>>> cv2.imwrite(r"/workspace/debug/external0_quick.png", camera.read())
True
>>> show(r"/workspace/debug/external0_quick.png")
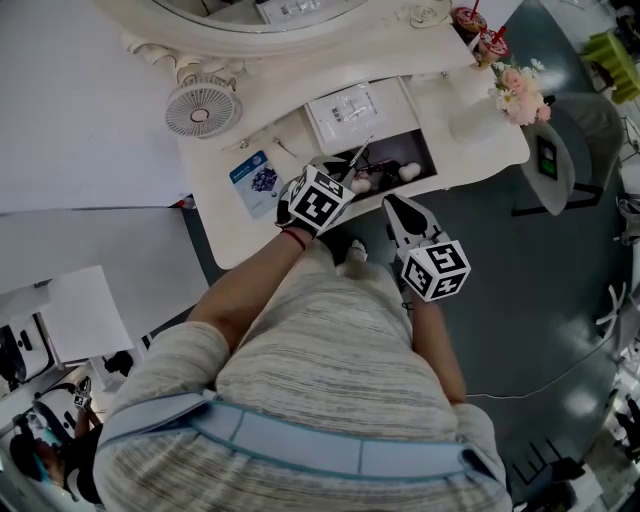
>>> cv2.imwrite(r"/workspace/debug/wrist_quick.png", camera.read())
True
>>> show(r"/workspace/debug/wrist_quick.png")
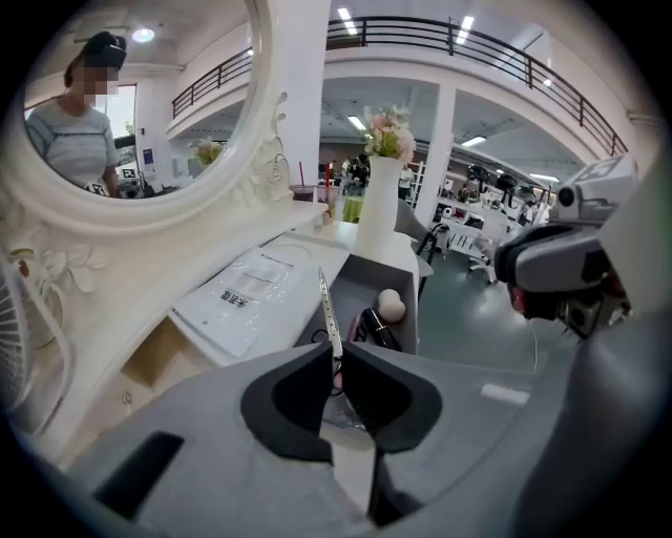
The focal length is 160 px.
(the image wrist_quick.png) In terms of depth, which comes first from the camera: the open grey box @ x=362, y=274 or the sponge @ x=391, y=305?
the sponge
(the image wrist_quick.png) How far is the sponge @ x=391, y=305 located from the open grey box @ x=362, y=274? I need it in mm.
about 88 mm
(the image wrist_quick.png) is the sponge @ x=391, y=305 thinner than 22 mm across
no
